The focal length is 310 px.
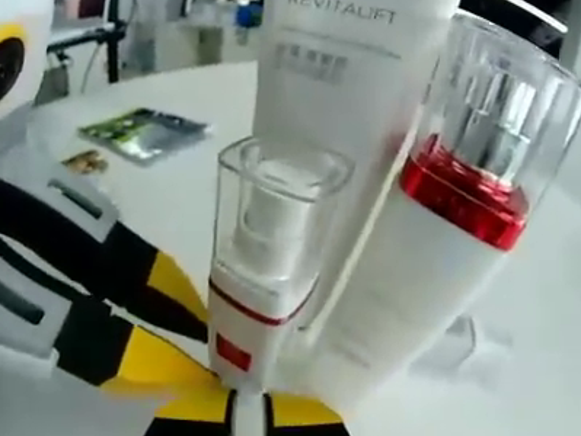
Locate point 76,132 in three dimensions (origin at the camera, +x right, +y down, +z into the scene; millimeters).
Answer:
(-283, -125, 332)

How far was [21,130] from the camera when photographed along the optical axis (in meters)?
0.081

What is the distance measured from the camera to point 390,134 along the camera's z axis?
0.267ft

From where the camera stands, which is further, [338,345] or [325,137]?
[338,345]

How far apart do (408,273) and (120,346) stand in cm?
9.1

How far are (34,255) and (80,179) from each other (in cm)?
12.4

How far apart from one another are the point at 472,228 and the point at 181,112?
439mm

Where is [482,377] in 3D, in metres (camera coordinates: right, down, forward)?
(0.142, 0.107, 0.166)

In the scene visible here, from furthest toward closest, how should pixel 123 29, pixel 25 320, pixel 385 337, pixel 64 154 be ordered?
1. pixel 123 29
2. pixel 64 154
3. pixel 385 337
4. pixel 25 320

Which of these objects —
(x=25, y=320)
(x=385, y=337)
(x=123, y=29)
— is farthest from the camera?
(x=123, y=29)

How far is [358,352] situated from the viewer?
103 mm

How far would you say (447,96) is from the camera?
72mm

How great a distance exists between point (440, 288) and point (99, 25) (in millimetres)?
734

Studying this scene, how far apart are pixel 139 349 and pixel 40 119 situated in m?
0.500

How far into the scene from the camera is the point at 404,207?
0.076 meters

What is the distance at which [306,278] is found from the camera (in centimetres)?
8.0

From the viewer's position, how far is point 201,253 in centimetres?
20.8

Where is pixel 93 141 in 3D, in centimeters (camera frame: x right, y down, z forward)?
(-23.7, -10.1, 31.5)

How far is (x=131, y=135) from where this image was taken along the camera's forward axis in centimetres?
33.1

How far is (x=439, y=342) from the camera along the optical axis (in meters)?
0.156

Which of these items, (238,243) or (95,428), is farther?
(95,428)

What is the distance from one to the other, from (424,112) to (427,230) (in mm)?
32

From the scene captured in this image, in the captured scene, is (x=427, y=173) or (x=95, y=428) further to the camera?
(x=95, y=428)
